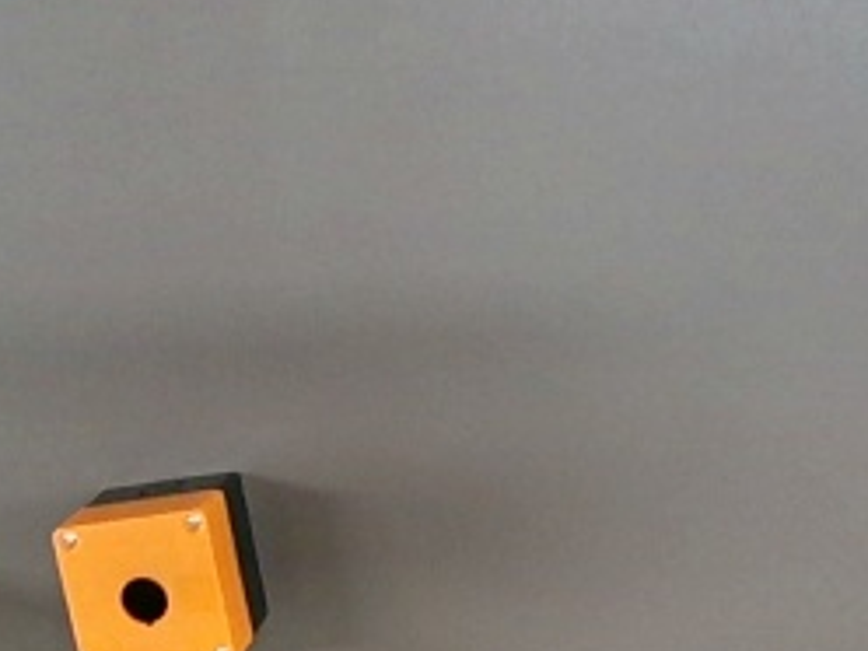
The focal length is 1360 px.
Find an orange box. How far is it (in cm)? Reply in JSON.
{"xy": [159, 554], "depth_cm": 61.4}
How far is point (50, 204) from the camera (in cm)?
65.2
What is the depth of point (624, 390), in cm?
65.8
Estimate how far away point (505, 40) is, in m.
0.632
